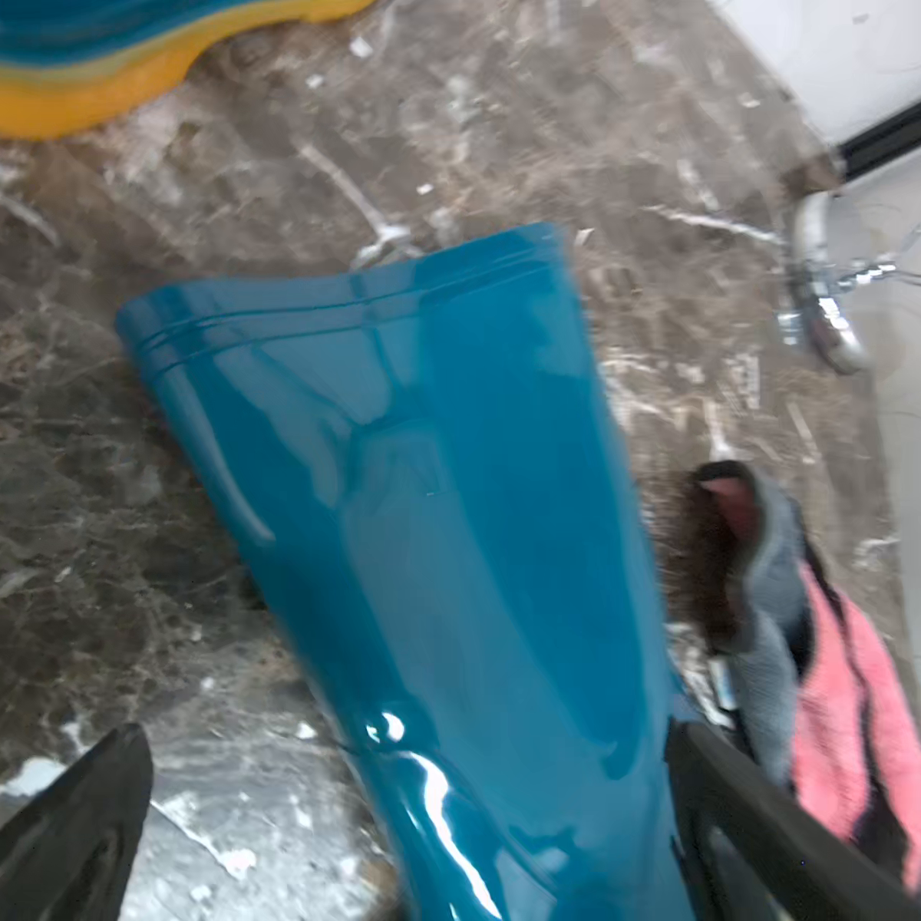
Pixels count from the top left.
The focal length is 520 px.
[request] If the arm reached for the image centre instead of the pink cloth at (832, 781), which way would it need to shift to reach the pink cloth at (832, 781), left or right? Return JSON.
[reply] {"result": "right"}
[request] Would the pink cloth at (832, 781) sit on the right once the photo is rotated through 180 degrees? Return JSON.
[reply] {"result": "no"}
